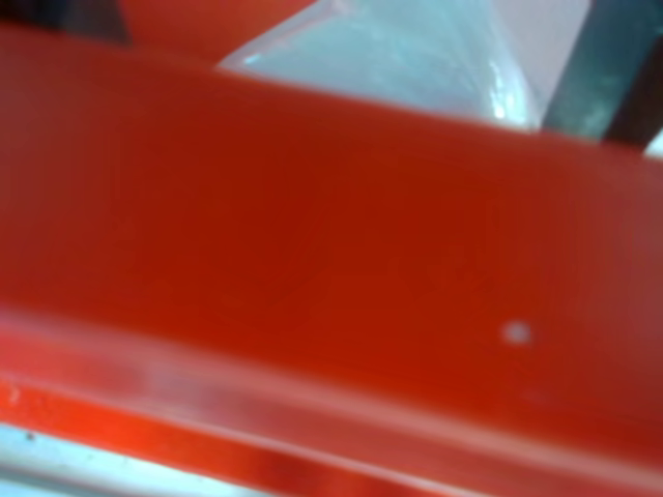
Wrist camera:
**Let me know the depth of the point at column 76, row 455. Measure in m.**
Around 0.10 metres.

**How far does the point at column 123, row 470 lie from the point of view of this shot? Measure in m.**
Around 0.10 metres.

